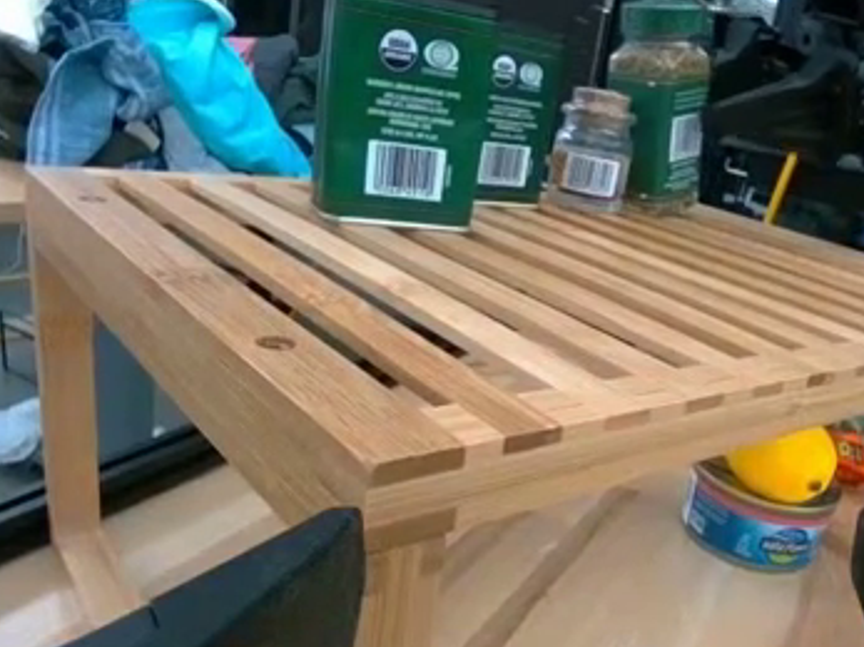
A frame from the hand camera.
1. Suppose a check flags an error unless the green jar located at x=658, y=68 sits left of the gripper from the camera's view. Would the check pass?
No
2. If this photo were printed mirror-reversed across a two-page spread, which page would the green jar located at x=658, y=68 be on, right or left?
Left
